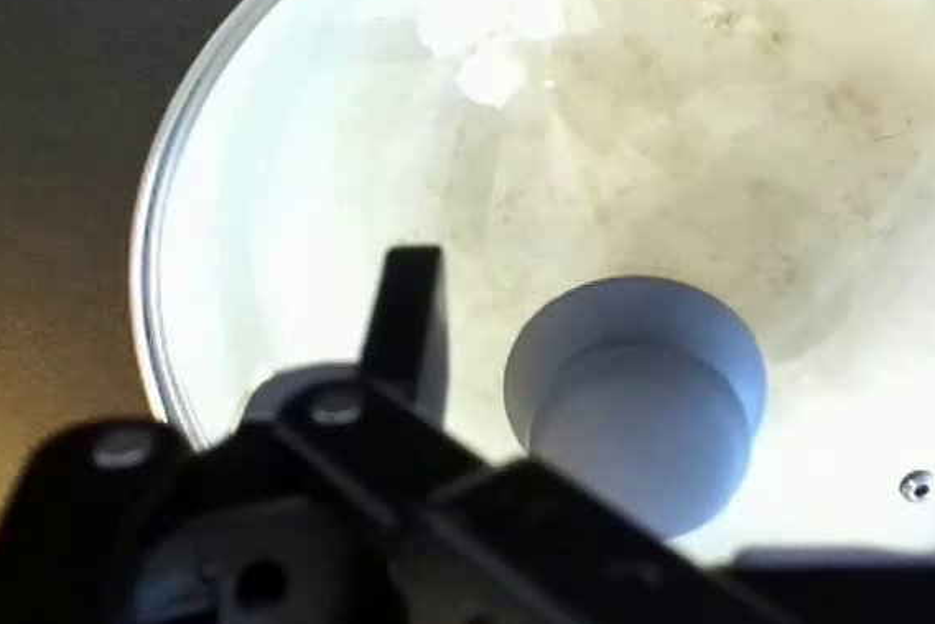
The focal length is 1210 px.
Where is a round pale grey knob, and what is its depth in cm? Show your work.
Position in the image: (636, 364)
Opposite edges: (531, 318), (748, 456)
Apparent size = √((748 − 531)² + (456 − 318)²) = 257 px
Actual size ≈ 6.3 cm
Distance = focal length × actual size ÷ apparent size = 1210 × 6.3 ÷ 257 = 29.7 cm
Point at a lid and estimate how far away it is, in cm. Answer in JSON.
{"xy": [644, 63], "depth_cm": 36.9}
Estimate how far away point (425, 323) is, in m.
0.133
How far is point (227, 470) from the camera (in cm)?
11.3
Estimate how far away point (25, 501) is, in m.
0.100
